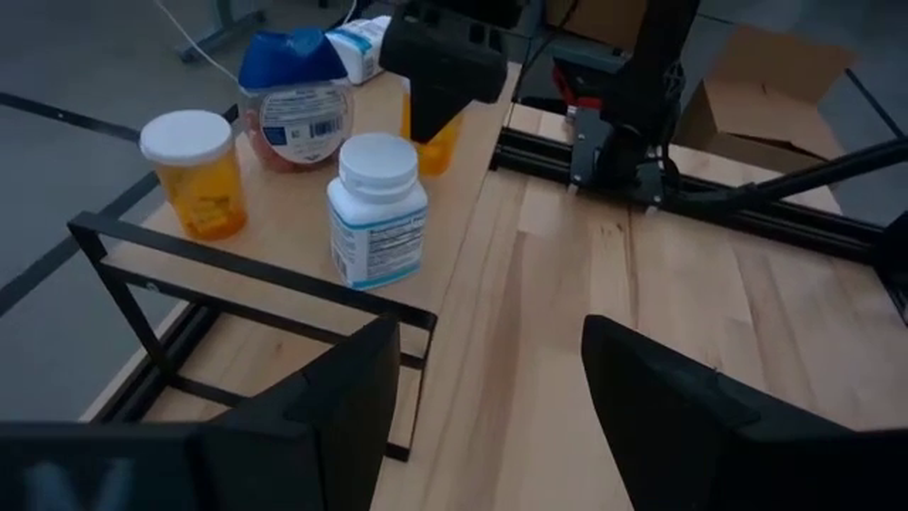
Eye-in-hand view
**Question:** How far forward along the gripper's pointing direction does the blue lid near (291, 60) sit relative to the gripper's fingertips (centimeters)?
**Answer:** Something like 21.5 centimeters.

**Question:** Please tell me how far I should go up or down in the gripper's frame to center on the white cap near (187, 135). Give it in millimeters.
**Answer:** Move the gripper 34 millimeters up.

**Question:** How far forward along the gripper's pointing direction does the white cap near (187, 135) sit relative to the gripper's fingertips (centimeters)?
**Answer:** Something like 15.8 centimeters.

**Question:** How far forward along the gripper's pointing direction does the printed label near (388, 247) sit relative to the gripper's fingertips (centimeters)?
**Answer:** Something like 14.5 centimeters.

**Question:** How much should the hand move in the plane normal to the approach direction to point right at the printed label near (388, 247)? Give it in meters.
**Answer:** Shift 0.049 meters left and 0.025 meters down.

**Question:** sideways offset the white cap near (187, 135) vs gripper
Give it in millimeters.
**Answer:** About 157 millimeters left.

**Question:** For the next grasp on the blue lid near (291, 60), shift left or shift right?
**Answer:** Left for the blue lid near (291, 60).

